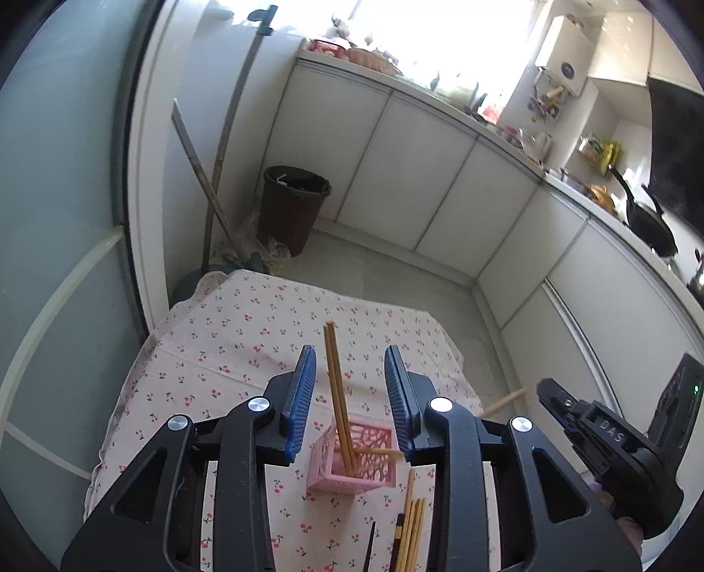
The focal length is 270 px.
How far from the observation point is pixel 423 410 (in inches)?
3.18

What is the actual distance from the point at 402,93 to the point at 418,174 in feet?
1.169

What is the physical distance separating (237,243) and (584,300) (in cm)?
107.0

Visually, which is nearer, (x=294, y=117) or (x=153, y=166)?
(x=153, y=166)

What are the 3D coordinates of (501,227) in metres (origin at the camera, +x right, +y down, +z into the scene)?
(0.733, -0.293, 1.167)

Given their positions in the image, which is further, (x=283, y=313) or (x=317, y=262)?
(x=317, y=262)

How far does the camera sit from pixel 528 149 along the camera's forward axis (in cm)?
115.9

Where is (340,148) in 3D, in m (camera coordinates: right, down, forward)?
(-0.045, -0.564, 1.002)

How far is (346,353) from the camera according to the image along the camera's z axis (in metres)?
0.462

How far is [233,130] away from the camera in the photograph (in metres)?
0.637

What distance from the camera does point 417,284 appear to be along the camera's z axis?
1.273 metres

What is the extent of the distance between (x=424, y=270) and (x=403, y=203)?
0.396 meters

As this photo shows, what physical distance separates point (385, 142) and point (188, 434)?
3.694ft

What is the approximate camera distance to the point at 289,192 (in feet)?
2.776

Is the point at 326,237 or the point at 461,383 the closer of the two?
the point at 461,383

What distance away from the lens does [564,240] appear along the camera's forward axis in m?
0.813

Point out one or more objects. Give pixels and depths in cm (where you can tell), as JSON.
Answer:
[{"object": "dark bin", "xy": [295, 207], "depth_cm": 88.4}, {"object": "pink lattice basket", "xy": [352, 462]}]

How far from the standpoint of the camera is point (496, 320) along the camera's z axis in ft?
3.661
